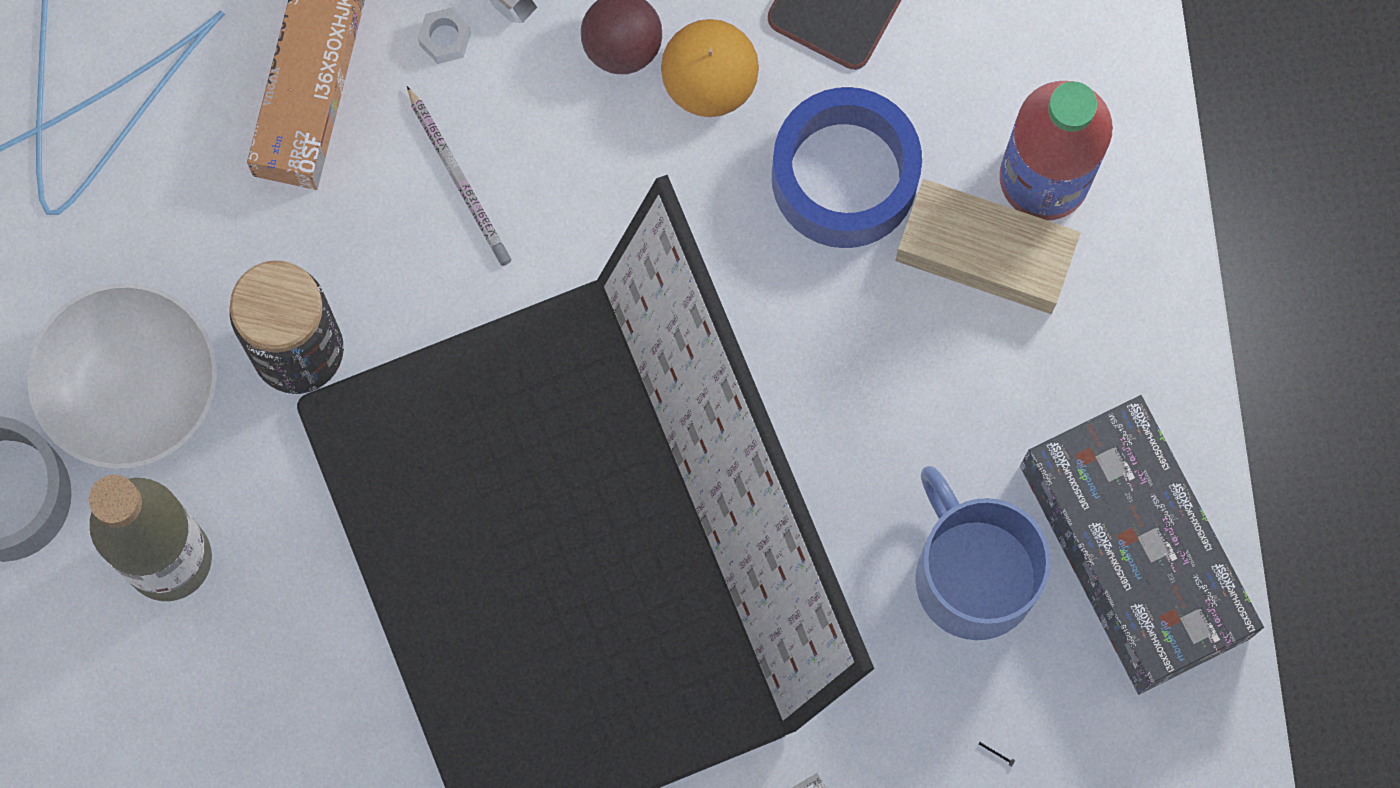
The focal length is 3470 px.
Operator: From this vantage point, how far off is the bottle at pixel <148, 537> (m)?
Robot: 2.18 meters
Operator: Need depth of the spot at <964, 465> from the camera. (in m)
Robot: 2.36 meters
Operator: What is the depth value of the box at pixel <1140, 544> (m)?
Robot: 2.29 meters
Operator: Less than 2 meters from the camera: is that where the spot at <599, 47> is? Answer yes or no.
Robot: No
